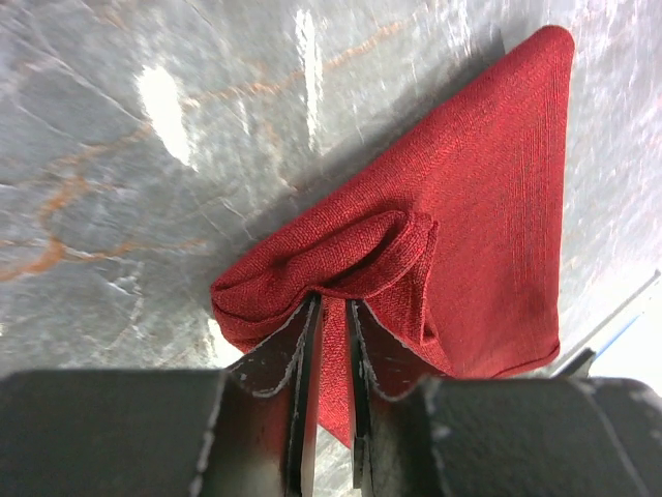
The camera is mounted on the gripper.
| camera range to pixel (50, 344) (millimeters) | 106 |
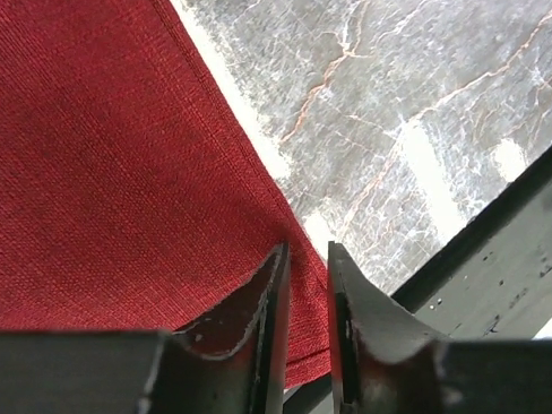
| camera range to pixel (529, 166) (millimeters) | 236 |
